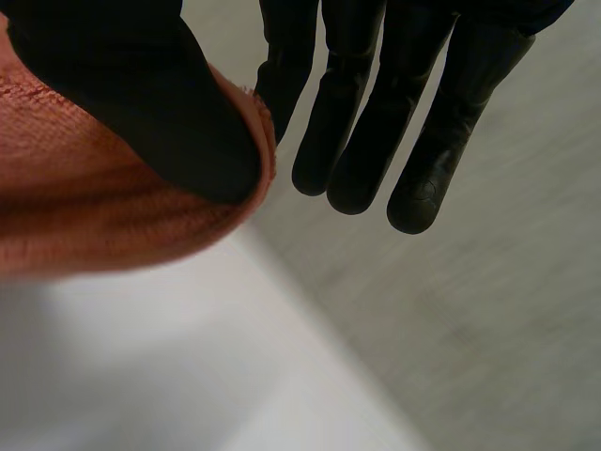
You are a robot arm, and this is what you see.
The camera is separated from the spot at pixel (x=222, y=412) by 0.340 m.
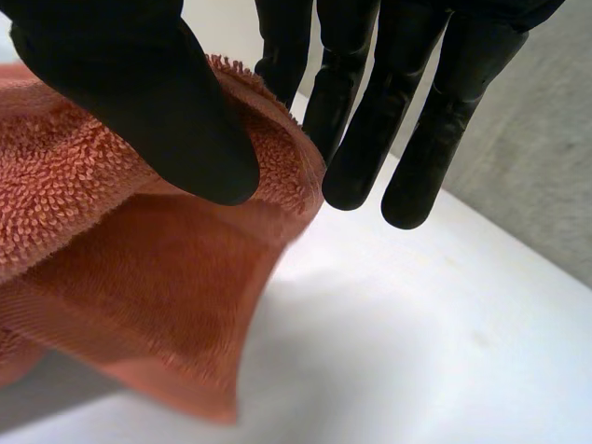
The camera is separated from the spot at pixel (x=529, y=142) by 0.563 m.
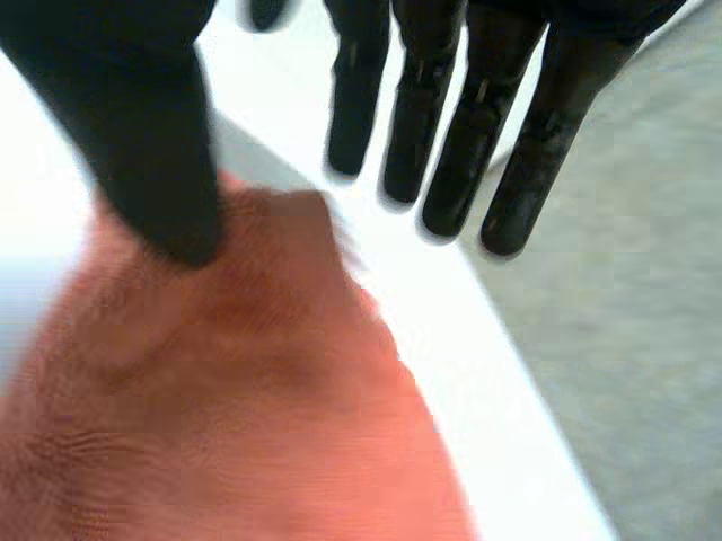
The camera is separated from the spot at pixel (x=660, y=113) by 0.666 m.
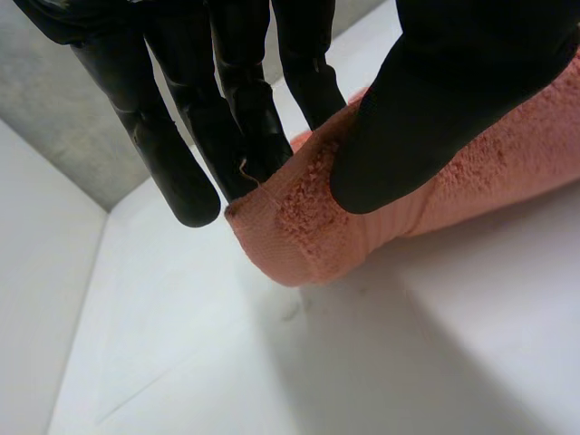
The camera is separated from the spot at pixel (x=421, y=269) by 0.225 m.
